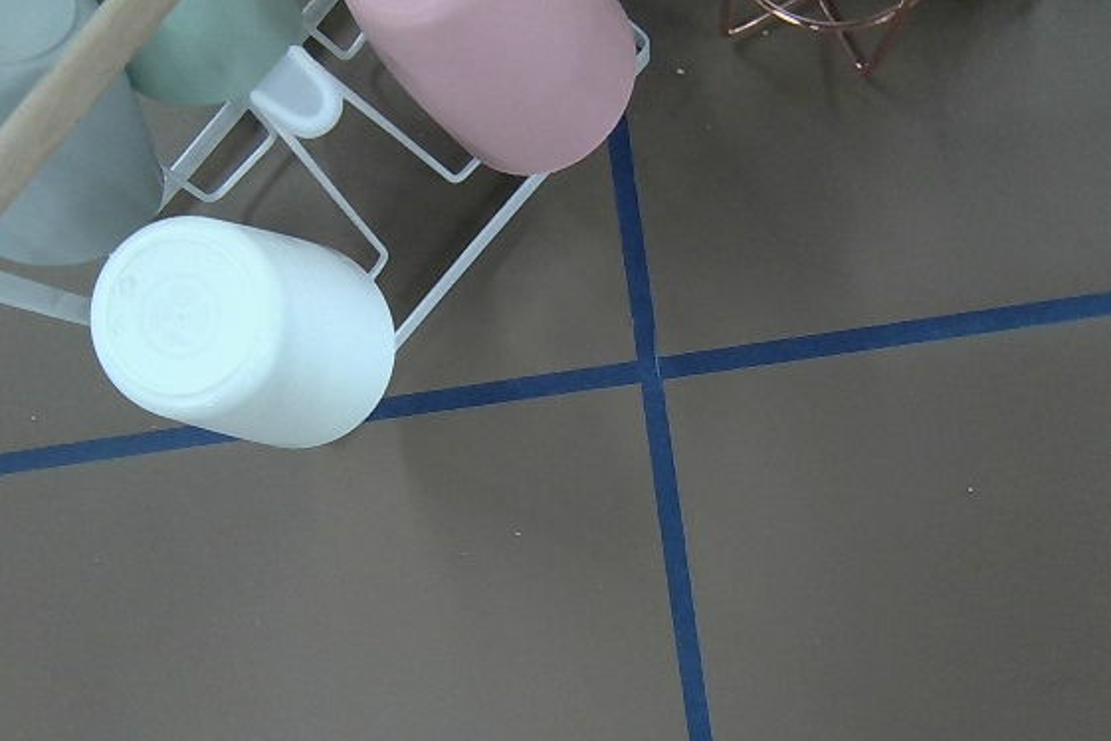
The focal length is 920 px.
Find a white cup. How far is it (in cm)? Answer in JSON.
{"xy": [244, 331], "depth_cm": 25.4}
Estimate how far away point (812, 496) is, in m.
0.394
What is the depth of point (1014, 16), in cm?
38.5
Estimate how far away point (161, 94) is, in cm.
33.0
